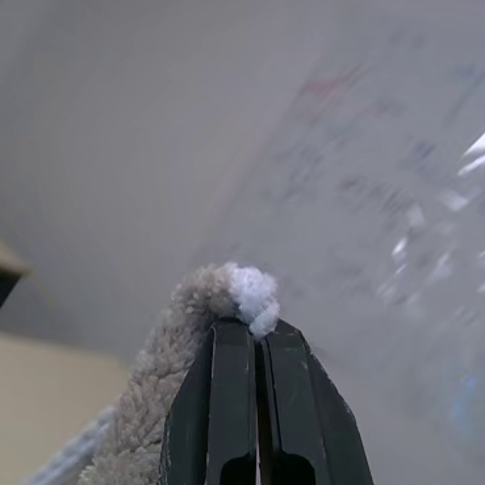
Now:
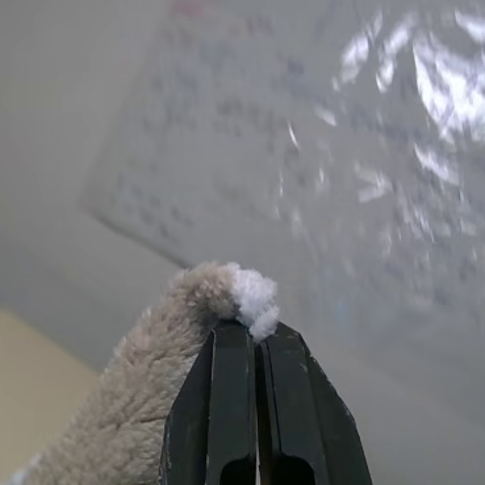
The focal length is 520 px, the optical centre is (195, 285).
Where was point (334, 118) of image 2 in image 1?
[461, 204]
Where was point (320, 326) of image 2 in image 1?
[430, 416]
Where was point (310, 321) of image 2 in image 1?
[420, 409]
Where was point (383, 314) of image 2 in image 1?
out of view
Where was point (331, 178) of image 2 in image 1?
[454, 263]
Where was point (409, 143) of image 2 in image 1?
out of view
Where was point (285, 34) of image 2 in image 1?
[415, 119]
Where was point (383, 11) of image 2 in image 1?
out of view
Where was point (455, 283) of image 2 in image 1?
out of view
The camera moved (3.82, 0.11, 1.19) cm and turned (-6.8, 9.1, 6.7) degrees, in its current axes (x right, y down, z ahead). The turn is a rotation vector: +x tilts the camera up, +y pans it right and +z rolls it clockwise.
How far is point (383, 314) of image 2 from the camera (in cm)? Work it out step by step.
Same point in image 1: out of view, so can't triangulate
Estimated depth ≈ 72.5 cm
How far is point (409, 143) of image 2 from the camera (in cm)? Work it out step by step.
Same point in image 1: out of view, so can't triangulate
Estimated depth ≈ 72.6 cm
